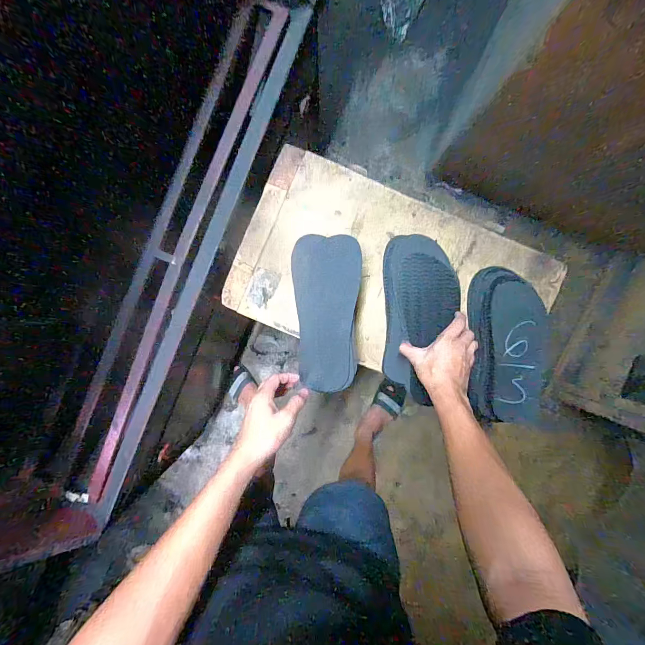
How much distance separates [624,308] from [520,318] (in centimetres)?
15.5

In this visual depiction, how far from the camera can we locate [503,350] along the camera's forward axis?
64.6 cm

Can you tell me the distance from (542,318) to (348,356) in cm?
38.2

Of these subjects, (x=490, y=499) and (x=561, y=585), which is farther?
(x=490, y=499)

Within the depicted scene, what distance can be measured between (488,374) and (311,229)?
18.57 inches

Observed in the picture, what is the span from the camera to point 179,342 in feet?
2.330

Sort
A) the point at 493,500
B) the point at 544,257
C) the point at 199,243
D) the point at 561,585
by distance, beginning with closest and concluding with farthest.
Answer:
the point at 561,585
the point at 493,500
the point at 199,243
the point at 544,257

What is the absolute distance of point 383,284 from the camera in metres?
0.741

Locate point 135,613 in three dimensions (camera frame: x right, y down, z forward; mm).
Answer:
(-172, 267, 309)

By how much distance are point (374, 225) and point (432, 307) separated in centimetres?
22.9

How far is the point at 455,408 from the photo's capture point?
49.7 cm

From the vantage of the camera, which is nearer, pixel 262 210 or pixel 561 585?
pixel 561 585

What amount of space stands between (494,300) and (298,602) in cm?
58.8

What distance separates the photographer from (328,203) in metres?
0.731

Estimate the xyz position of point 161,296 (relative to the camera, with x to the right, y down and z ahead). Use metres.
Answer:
(-0.334, -0.054, 0.696)

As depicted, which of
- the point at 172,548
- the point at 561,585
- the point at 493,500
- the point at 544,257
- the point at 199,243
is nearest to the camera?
the point at 561,585

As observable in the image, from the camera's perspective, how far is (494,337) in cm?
65.6

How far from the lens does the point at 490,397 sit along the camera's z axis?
654 millimetres

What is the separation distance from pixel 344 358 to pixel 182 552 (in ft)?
1.235

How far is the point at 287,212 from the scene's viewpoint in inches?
28.71

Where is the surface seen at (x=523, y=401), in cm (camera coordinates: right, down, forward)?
(37.2, 14.5, 62.0)

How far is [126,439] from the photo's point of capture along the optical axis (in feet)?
2.373

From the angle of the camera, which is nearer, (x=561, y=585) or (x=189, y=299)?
(x=561, y=585)
